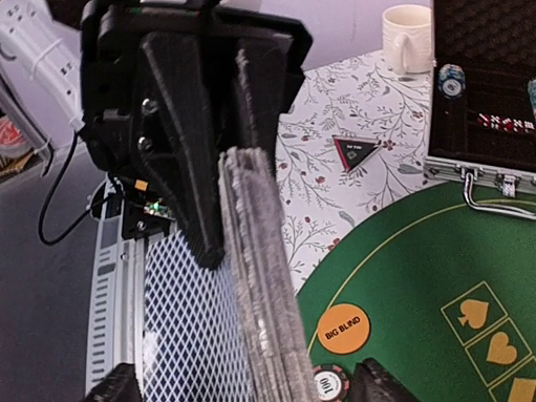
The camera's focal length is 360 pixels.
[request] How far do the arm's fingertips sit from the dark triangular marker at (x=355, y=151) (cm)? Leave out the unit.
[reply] 39.4
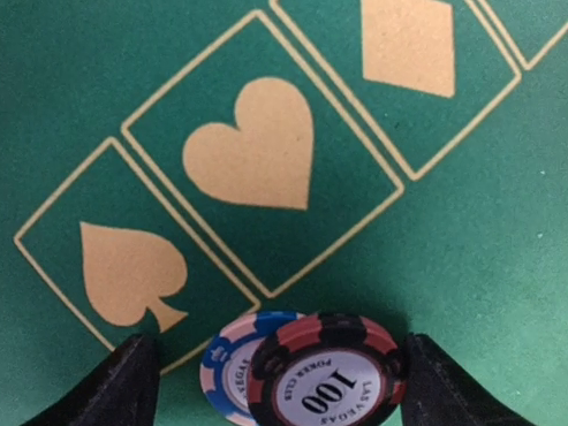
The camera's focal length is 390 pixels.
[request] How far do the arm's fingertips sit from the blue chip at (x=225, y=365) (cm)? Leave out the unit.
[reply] 1.4
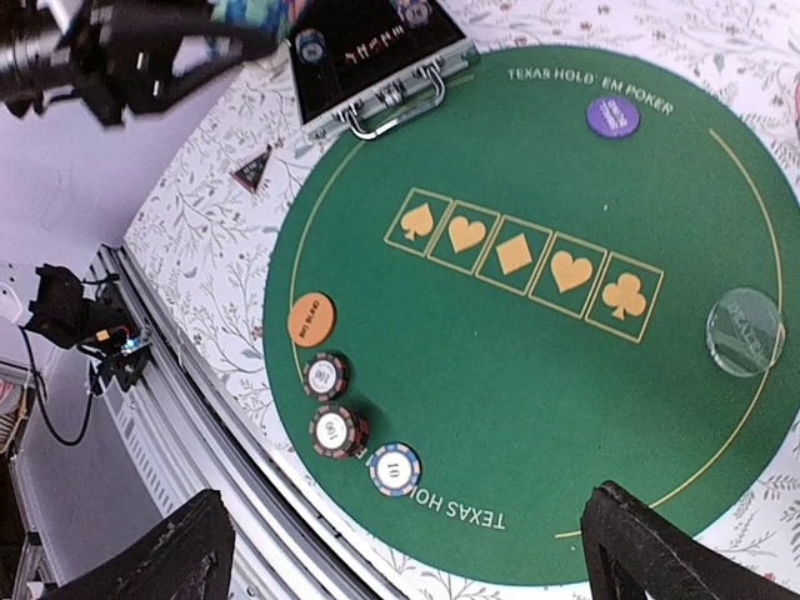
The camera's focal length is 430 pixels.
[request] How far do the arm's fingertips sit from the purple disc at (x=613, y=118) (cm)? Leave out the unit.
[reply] 35.0
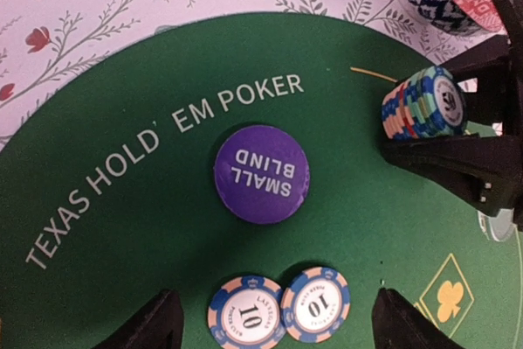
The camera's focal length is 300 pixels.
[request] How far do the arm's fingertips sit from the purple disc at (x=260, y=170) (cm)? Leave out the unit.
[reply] 6.3
